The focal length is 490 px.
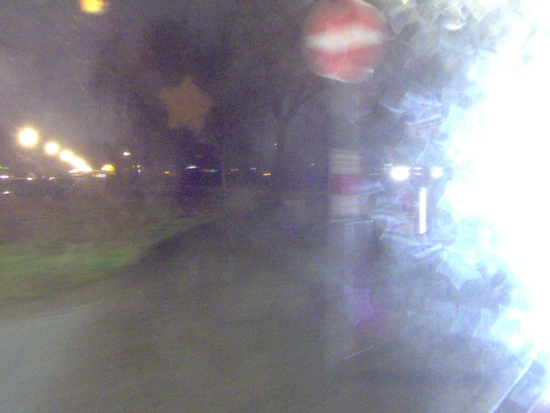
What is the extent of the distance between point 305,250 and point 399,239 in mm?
2491

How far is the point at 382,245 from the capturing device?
34.3 ft

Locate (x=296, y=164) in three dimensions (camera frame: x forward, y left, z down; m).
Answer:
(79.46, -3.47, -6.46)

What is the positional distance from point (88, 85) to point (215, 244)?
2260 centimetres

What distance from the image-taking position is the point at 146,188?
32979 millimetres

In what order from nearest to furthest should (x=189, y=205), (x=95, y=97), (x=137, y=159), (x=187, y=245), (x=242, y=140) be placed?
(x=187, y=245)
(x=189, y=205)
(x=242, y=140)
(x=95, y=97)
(x=137, y=159)

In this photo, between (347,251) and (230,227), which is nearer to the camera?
(347,251)

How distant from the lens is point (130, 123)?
1124 inches

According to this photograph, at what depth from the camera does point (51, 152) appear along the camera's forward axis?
5643cm

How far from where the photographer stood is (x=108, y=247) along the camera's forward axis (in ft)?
29.3

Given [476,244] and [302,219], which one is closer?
[476,244]

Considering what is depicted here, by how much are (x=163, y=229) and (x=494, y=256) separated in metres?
7.00

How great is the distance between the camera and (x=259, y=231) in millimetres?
12365

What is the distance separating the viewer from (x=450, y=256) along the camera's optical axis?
359 inches

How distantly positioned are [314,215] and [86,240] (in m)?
9.01

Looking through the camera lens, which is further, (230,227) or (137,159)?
(137,159)

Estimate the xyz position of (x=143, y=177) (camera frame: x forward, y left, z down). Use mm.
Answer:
(32355, 8795, -1842)

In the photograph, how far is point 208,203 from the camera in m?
21.3

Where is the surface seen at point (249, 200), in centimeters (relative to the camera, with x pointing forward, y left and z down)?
(2235, 117, -26)

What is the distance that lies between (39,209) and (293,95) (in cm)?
1836

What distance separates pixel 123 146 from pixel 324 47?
1059 inches

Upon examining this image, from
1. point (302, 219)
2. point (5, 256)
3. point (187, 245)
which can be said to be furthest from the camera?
point (302, 219)

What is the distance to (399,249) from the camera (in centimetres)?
1011
